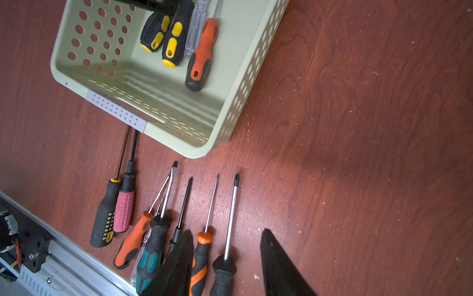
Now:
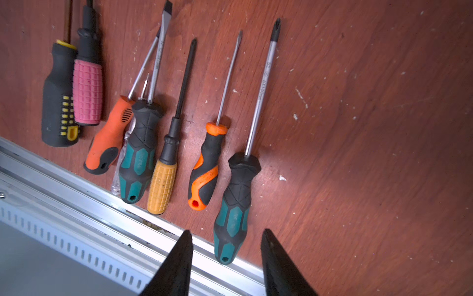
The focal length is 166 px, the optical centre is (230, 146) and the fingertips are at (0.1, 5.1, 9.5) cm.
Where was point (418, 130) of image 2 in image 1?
[347, 243]
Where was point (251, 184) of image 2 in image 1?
[232, 281]
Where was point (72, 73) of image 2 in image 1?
[116, 200]
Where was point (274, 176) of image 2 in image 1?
[250, 275]
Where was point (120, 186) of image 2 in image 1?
[136, 280]
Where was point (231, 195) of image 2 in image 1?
[214, 294]
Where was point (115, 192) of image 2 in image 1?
[132, 282]
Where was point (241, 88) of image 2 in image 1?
[220, 207]
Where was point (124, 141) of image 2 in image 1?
[142, 243]
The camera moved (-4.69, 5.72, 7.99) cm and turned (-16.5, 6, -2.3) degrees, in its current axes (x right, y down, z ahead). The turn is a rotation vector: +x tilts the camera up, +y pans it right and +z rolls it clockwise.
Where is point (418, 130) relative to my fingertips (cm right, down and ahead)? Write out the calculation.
Match in image 1: (347, 243)
Lens distortion: small
Without the rotation = (347, 243) rotated by (16.5, -6, 2.3) degrees = (309, 187)
Disparity in x = 309 − 418 = -109 px
Pixels from centre = 309 − 230 = 79 px
Depth = (focal length × move right − pixels from centre × move ahead) ÷ disparity = (166 × (-4.69) − 79 × 7.99) ÷ (-109) = (-778.54 − 631.21) ÷ (-109) = -1409.75 ÷ (-109) = 12.9 cm
Right of the camera ≈ 14.7 cm
Down from the camera ≈ -1.1 cm
Offset = (right, down, depth) − fingertips = (14.7, -1.1, 12.9) − (0.1, 5.1, 9.5) = (14.6, -6.2, 3.4) cm
Would the fingertips close on that exact spot? no
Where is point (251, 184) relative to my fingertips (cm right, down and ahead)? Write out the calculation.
Match in image 1: (232, 281)
Lens distortion: small
Without the rotation = (232, 281) rotated by (16.5, -6, 2.3) degrees = (212, 215)
Disparity in x = 212 − 251 = -39 px
Pixels from centre = 212 − 230 = -18 px
Depth = (focal length × move right − pixels from centre × move ahead) ÷ disparity = (166 × (-4.69) − (-18) × 7.99) ÷ (-39) = (-778.54 − (-143.82)) ÷ (-39) = -634.72 ÷ (-39) = 16.3 cm
Right of the camera ≈ 2.1 cm
Down from the camera ≈ 3.5 cm
Offset = (right, down, depth) − fingertips = (2.1, 3.5, 16.3) − (0.1, 5.1, 9.5) = (2.0, -1.6, 6.8) cm
Would the fingertips close on that exact spot? no
